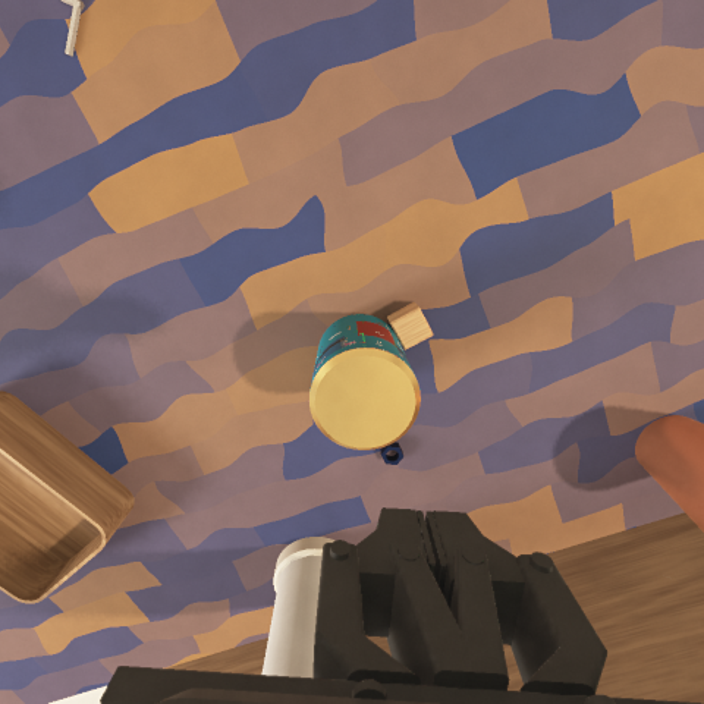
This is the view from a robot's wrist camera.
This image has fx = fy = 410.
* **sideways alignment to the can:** left: 0.011 m
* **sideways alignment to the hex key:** left: 0.220 m
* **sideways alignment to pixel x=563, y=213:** right: 0.154 m
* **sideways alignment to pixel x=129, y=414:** left: 0.231 m
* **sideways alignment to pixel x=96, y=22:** left: 0.206 m
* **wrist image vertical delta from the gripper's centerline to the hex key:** up: 0.223 m
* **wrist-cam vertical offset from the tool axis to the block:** up: 0.006 m
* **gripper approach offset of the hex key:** 0.249 m
